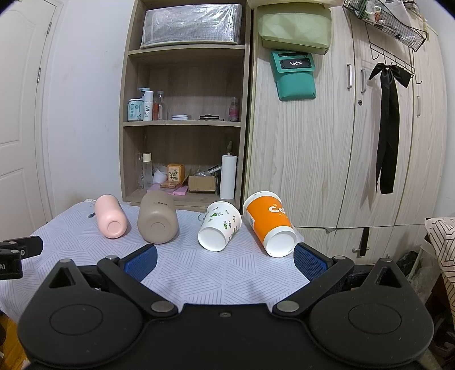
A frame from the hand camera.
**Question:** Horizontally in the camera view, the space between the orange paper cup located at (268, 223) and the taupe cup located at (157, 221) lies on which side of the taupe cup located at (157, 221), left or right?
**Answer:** right

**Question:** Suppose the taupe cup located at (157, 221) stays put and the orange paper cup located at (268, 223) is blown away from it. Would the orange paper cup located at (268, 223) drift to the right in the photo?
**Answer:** yes

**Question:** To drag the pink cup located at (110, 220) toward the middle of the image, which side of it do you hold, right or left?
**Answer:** right

